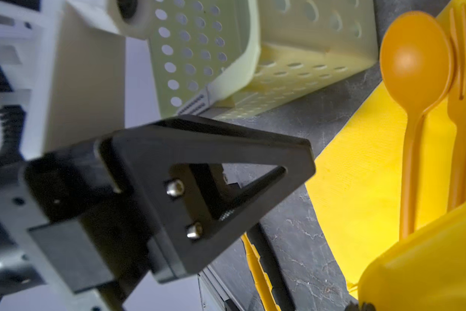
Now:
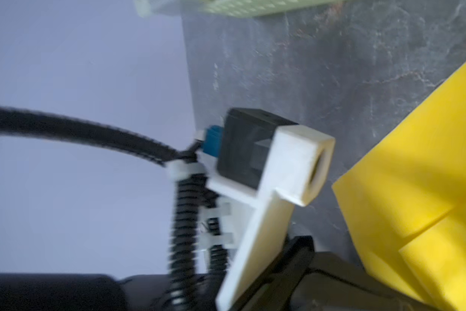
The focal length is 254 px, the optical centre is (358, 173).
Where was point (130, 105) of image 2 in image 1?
hidden
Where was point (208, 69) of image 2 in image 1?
hidden
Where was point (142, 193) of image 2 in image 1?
hidden
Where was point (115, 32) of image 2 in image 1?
hidden
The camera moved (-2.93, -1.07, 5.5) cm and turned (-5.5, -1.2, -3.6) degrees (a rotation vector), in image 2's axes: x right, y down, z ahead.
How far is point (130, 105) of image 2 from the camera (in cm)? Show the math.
Same point in image 1: hidden, so can't triangulate
Estimated depth: about 43.1 cm
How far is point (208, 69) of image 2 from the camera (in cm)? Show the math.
Same point in image 1: hidden, so can't triangulate
Estimated depth: about 36.3 cm
